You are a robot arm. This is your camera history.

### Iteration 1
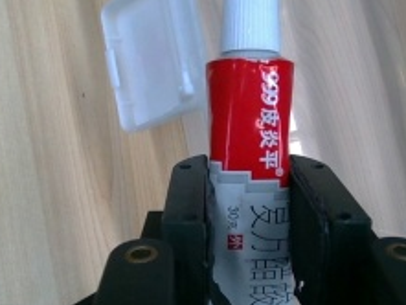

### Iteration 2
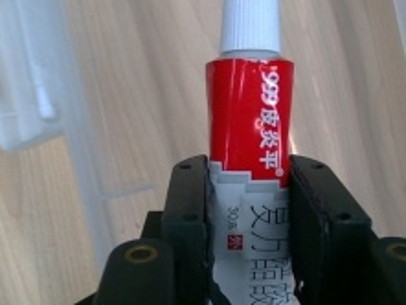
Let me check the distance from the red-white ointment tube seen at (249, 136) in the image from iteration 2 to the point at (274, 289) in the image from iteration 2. ~3.5 cm
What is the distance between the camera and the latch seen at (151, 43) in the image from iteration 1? 19.5 cm, roughly.
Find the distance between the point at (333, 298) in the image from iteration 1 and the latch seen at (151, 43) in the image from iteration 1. ~15.4 cm
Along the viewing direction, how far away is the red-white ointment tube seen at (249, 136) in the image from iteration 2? It's about 8.9 cm away.
